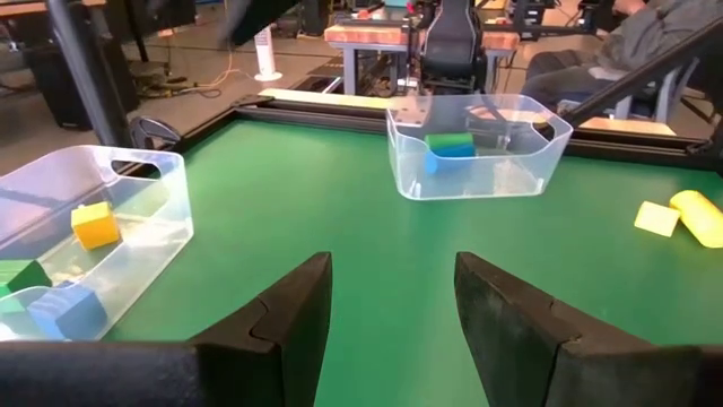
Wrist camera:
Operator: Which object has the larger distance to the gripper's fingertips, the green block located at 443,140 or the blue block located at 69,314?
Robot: the green block
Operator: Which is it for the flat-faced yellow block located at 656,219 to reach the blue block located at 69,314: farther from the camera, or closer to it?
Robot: closer
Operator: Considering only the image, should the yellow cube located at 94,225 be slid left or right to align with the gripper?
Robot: right
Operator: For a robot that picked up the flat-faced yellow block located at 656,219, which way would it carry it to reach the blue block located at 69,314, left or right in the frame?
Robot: left
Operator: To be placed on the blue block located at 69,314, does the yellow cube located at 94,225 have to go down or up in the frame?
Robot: down
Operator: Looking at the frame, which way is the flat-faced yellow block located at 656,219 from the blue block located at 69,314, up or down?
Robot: up
